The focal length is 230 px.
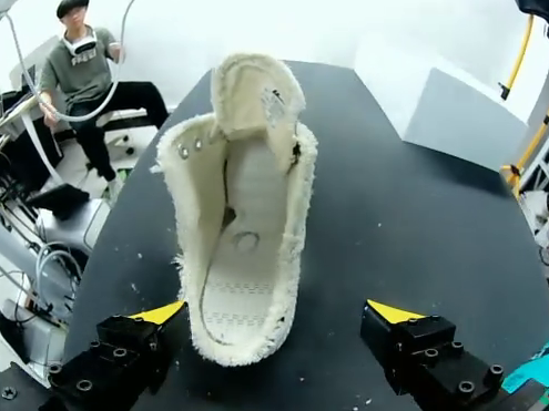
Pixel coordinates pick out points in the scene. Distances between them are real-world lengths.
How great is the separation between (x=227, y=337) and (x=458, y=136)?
44.3 centimetres

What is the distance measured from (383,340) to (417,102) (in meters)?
0.339

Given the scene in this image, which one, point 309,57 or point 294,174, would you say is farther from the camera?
point 309,57

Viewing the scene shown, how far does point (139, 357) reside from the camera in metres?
0.053

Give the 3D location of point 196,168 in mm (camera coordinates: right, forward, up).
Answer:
(-55, 159, 27)

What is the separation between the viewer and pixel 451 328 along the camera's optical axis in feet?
0.194

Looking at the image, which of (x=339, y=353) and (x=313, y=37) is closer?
(x=339, y=353)

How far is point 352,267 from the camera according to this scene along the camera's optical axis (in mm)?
192

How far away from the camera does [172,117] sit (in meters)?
0.340

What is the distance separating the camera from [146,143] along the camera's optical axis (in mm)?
1482

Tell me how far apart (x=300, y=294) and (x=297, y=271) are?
56 millimetres

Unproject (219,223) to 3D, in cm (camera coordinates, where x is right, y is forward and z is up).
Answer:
(-4.7, 19.4, -1.5)

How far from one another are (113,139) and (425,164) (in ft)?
6.538

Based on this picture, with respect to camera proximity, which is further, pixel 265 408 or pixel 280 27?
pixel 280 27

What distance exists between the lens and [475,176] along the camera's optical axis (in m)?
0.306

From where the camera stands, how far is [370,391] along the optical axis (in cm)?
12.3

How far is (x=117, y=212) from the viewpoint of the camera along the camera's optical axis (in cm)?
21.5
